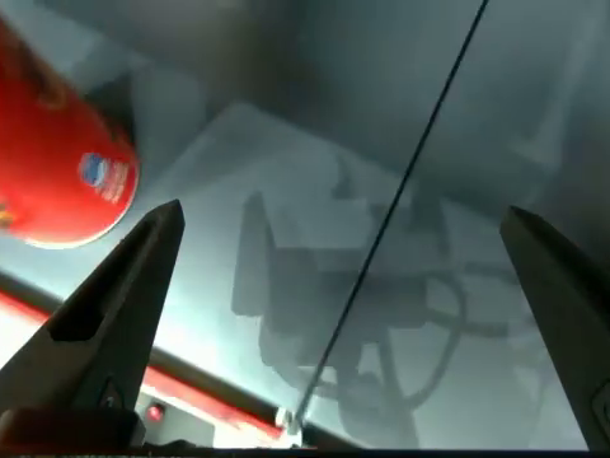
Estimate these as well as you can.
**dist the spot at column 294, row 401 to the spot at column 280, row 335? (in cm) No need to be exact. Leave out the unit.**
3

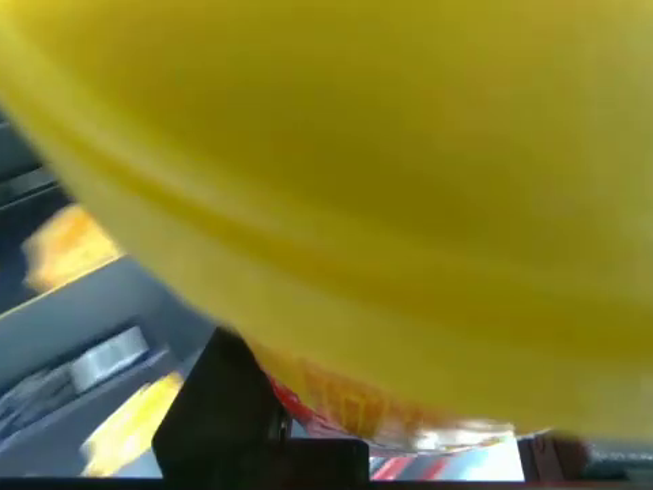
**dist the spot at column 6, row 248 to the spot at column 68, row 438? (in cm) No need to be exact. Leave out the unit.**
17

